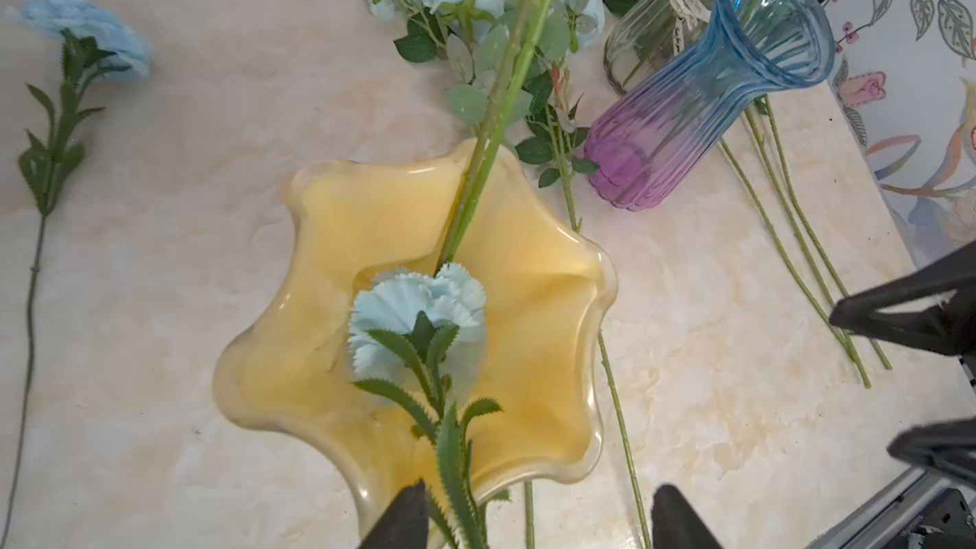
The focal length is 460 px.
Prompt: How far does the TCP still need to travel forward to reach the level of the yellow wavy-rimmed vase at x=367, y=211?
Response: 11.1 cm.

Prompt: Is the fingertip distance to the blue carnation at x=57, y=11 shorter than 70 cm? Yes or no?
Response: Yes.

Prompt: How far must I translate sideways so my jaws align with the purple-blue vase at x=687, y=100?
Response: Right by 11.6 cm.

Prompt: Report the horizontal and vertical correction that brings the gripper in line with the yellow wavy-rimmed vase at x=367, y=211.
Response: Left by 7.0 cm and up by 1.9 cm.

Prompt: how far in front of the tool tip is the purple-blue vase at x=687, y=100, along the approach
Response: 31.6 cm.

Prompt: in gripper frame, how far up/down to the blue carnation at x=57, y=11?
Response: Up by 8.4 cm.

